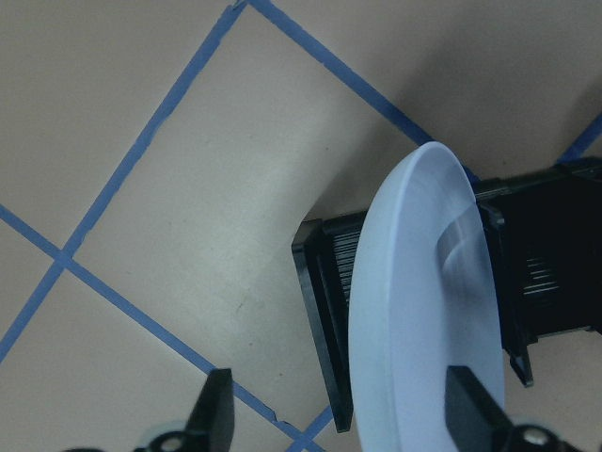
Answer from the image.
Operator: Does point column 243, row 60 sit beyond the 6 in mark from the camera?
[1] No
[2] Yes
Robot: [2]
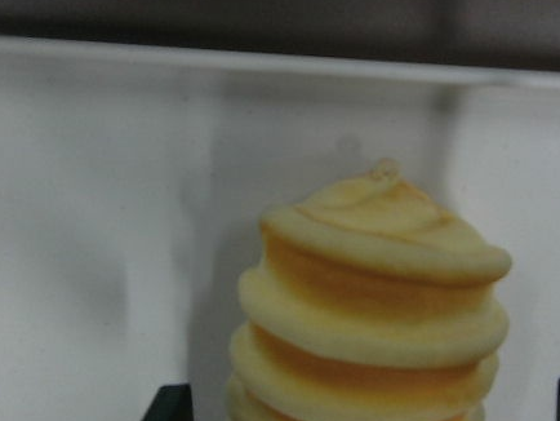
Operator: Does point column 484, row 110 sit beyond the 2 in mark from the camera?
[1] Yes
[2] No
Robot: [1]
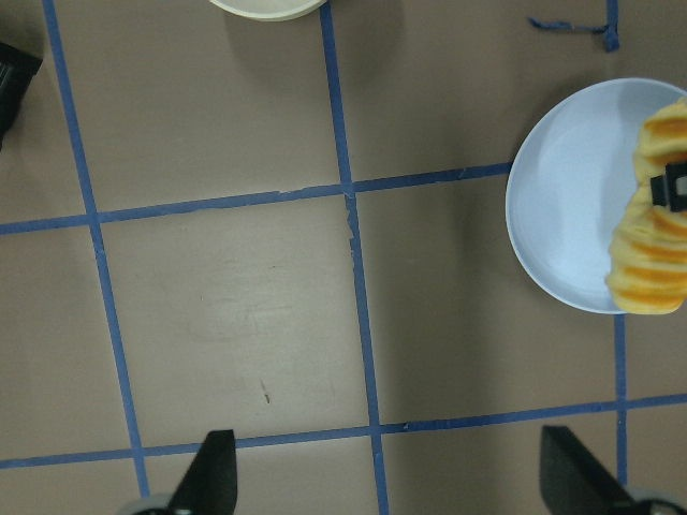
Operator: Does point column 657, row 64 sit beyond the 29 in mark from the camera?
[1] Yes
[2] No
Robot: [2]
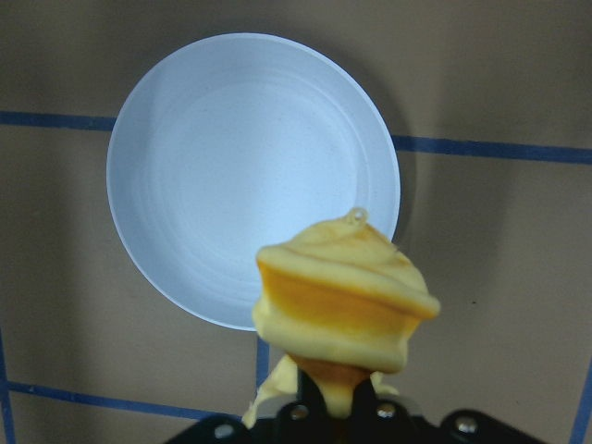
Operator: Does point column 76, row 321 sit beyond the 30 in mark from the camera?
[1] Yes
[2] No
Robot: [2]
